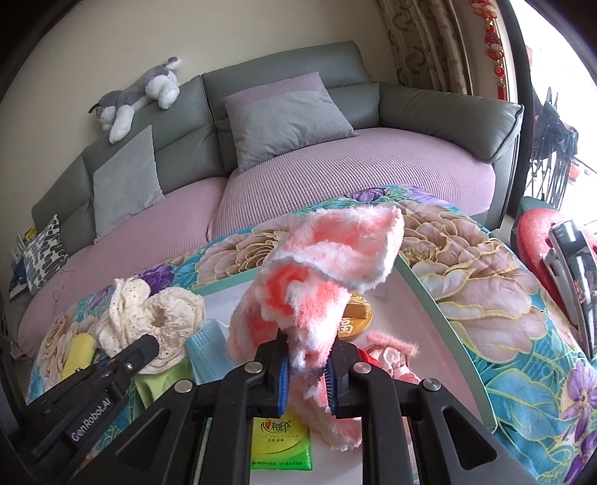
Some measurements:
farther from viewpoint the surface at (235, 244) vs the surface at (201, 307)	surface at (235, 244)
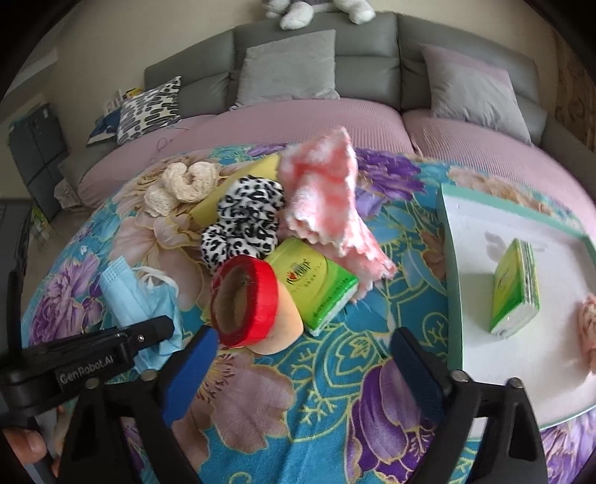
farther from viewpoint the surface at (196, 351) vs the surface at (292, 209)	surface at (292, 209)
